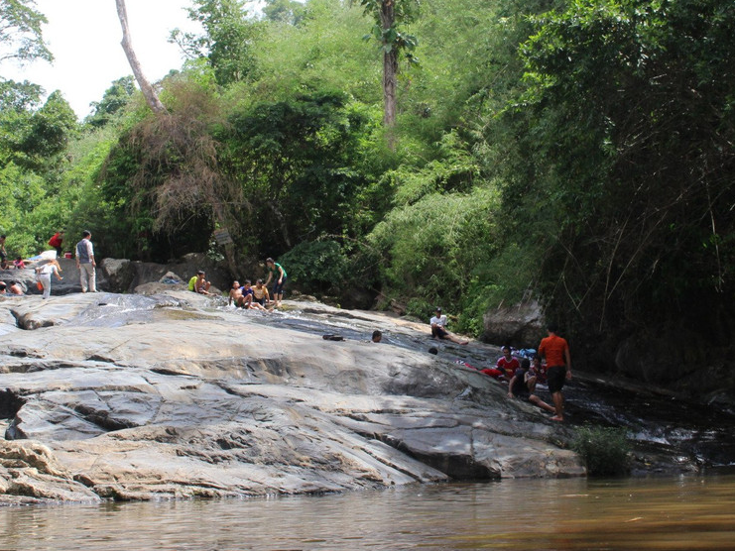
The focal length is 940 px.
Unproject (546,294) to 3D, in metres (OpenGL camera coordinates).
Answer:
(3.75, -0.40, -19.81)

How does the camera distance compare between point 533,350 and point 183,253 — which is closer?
point 533,350

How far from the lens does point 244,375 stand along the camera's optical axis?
14487mm

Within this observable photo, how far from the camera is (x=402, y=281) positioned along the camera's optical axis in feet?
96.4

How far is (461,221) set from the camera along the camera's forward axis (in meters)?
27.2

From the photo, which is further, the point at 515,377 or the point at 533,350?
the point at 533,350

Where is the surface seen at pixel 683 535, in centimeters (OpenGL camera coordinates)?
(170, -140, -512)

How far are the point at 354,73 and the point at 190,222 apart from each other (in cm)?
1070

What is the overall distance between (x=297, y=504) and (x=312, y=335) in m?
8.73

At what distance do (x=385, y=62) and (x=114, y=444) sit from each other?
2618cm

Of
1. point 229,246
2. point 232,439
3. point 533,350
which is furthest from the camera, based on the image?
point 229,246

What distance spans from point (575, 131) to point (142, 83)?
22685mm

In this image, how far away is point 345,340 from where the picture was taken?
17426 millimetres

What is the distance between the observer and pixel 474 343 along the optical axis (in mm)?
23356

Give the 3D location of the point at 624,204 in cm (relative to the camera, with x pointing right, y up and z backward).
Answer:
(460, 127, -1683)

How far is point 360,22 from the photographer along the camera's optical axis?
45.9 m

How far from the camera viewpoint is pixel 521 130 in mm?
19993

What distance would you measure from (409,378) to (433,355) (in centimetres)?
299

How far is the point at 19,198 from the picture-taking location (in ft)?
168

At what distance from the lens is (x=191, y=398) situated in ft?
41.5

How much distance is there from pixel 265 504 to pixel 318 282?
24541 millimetres

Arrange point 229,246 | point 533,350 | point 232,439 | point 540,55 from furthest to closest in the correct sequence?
point 229,246, point 533,350, point 540,55, point 232,439

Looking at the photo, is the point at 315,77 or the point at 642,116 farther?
the point at 315,77
